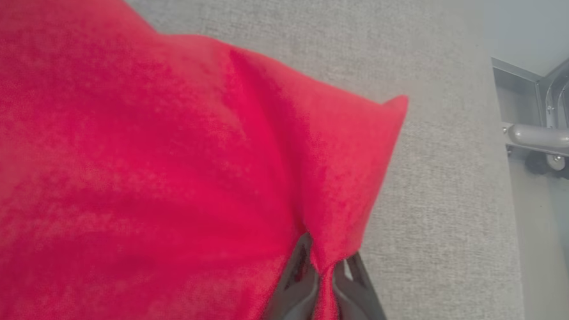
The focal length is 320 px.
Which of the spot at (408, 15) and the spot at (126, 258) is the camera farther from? I'd go with the spot at (408, 15).
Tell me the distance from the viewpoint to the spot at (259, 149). Estimated at 0.114 meters.
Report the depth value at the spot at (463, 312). 0.112 meters or so.
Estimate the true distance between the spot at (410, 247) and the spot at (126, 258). About 0.100 meters.
